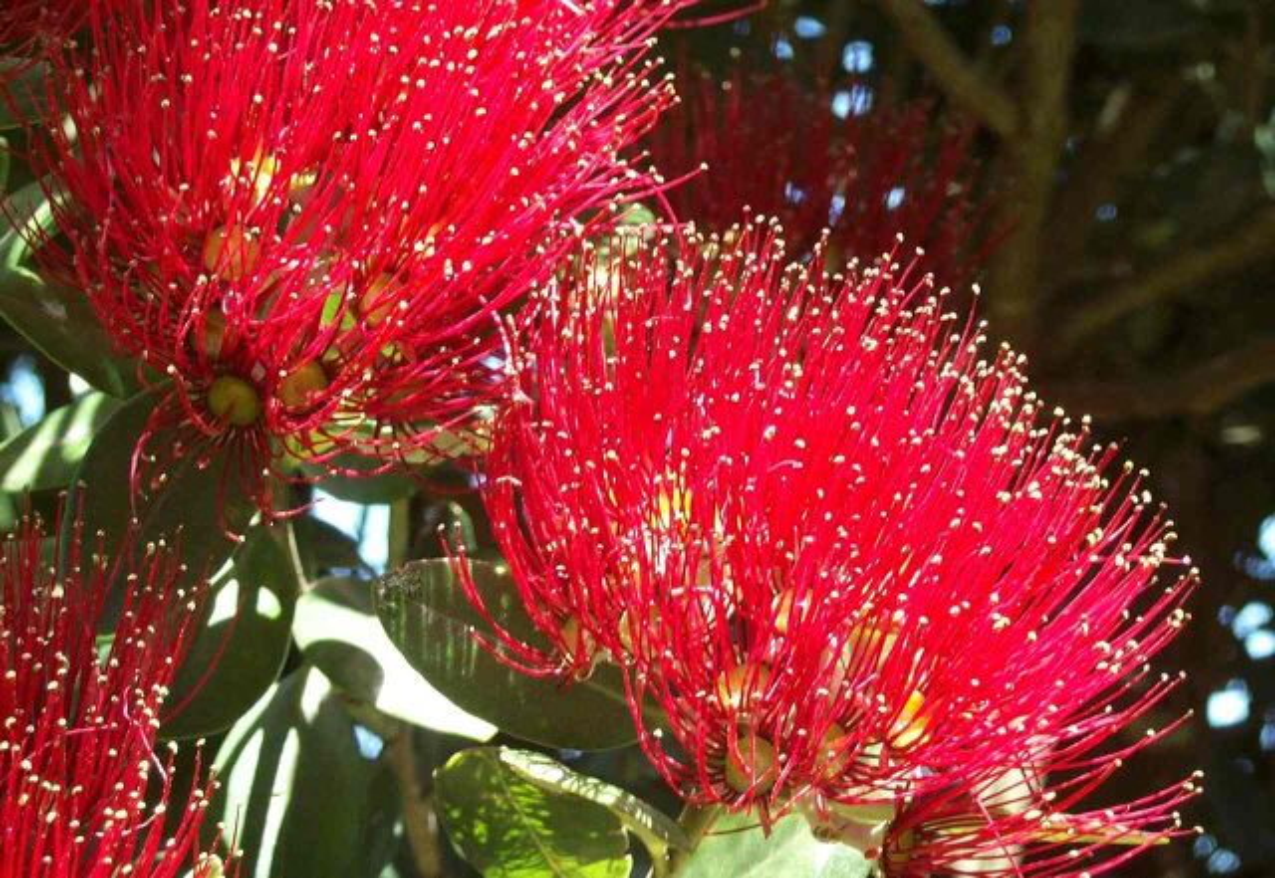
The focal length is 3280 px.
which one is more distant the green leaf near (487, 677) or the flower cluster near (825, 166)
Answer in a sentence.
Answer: From the camera's viewpoint, the farther of the green leaf near (487, 677) and the flower cluster near (825, 166) is the flower cluster.
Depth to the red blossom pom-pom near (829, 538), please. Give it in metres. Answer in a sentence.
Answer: Looking through the camera, the red blossom pom-pom near (829, 538) is about 0.446 m away.
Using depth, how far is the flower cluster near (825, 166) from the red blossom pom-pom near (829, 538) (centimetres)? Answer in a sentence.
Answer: Between the flower cluster near (825, 166) and the red blossom pom-pom near (829, 538), the distance is 15.7 cm.
